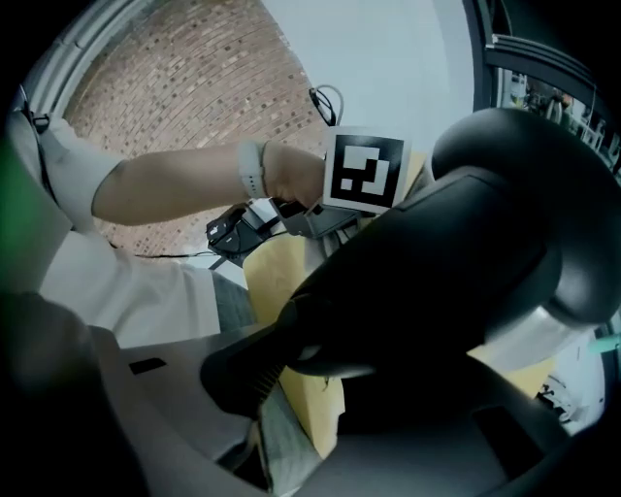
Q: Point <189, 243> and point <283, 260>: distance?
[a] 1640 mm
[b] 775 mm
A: a
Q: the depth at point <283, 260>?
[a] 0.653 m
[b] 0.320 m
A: b
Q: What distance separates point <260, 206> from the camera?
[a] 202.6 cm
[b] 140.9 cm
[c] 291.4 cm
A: b
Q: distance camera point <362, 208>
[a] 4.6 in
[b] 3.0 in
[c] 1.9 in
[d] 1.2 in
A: a
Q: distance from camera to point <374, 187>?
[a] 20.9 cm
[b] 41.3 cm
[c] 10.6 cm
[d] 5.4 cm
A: c
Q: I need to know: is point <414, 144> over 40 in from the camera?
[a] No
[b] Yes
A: a
